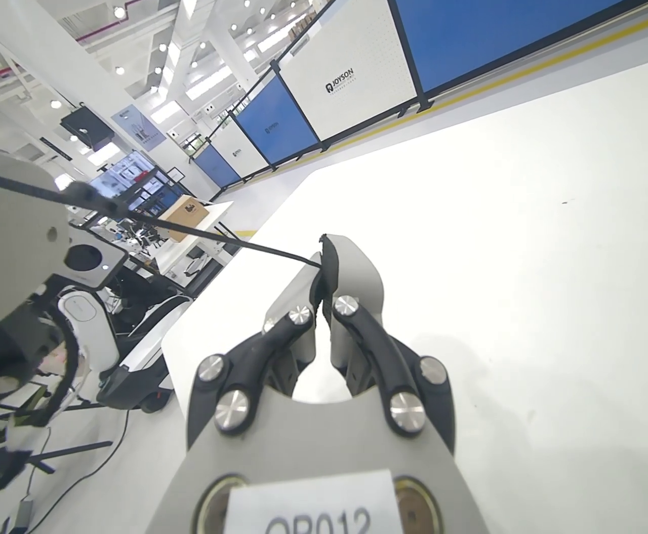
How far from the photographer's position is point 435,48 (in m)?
1.778

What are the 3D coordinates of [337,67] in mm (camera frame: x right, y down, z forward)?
(90, -1822, 2229)

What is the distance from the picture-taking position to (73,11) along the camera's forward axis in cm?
294.3

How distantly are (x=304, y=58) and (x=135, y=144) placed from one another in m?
3.055

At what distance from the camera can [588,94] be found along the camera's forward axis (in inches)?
10.64

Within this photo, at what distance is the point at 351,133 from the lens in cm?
269.9

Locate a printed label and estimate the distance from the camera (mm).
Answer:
(309, 506), 41 mm

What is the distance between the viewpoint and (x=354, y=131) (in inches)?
104.90

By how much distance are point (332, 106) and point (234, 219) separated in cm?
189.4

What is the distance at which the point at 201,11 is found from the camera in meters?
3.892

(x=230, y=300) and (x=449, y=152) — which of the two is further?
(x=230, y=300)

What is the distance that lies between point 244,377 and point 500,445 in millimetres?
155

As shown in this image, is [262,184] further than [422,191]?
Yes

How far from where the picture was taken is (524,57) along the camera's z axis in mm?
1593

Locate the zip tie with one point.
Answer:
(228, 239)

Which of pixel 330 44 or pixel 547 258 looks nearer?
pixel 547 258

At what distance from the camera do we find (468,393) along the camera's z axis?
0.150 m

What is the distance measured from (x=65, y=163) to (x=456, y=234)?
18.796 ft

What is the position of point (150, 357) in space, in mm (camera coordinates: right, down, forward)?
(-978, 573, 1226)
